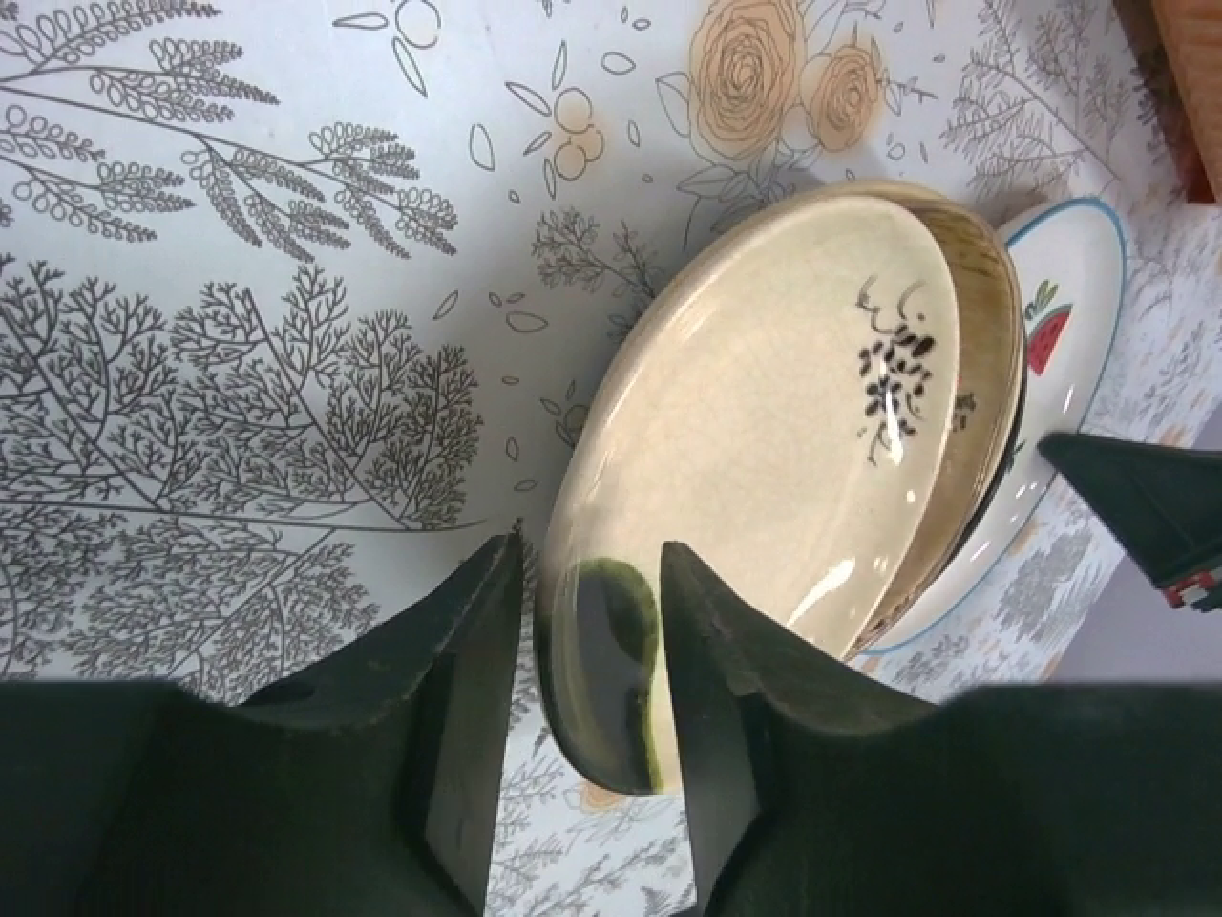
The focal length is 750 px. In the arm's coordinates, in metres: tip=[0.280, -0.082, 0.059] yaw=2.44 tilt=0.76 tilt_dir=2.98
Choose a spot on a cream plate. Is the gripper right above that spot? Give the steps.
Cream plate: at (770, 419)
Going straight down, the gripper lands at: (475, 469)
Gap right in the image ≈ 0.075 m
Gap up in the image ≈ 0.001 m
Image right, in the arm's axes = (cos(yaw), sin(yaw)) = (cos(2.44), sin(2.44)) = (-0.764, 0.645)
Image up, in the arm's axes = (-sin(yaw), cos(yaw)) = (-0.645, -0.764)
Move = gap right * image right + gap up * image up = 0.075 * (-0.764, 0.645) + 0.001 * (-0.645, -0.764) = (-0.058, 0.048) m
Target = tip + move = (0.280, -0.082) + (-0.058, 0.048) = (0.222, -0.034) m
Length of the move = sqrt((-0.058)^2 + 0.048^2) = 0.075 m
Lined up (within 0.02 m)? 0.075 >= 0.02, so no
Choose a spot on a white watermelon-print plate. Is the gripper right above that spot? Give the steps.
White watermelon-print plate: at (1066, 247)
Going straight down, the gripper lands at: (475, 469)
Gap right in the image ≈ 0.266 m
Gap up in the image ≈ 0.018 m
Image right, in the arm's axes = (cos(yaw), sin(yaw)) = (cos(2.44), sin(2.44)) = (-0.764, 0.645)
Image up, in the arm's axes = (-sin(yaw), cos(yaw)) = (-0.645, -0.764)
Move = gap right * image right + gap up * image up = 0.266 * (-0.764, 0.645) + 0.018 * (-0.645, -0.764) = (-0.215, 0.158) m
Target = tip + move = (0.280, -0.082) + (-0.215, 0.158) = (0.065, 0.076) m
Length of the move = sqrt((-0.215)^2 + 0.158^2) = 0.267 m
Lined up (within 0.02 m)? 0.267 >= 0.02, so no
